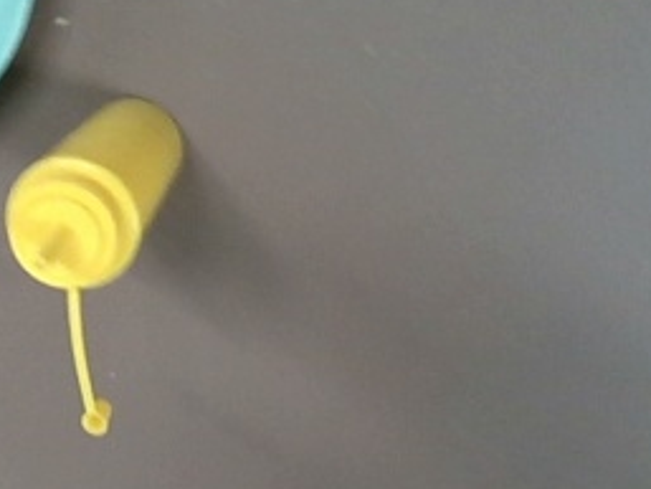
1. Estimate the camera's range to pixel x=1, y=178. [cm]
47
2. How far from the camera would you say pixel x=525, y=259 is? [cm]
49
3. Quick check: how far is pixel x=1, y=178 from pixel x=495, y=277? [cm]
25
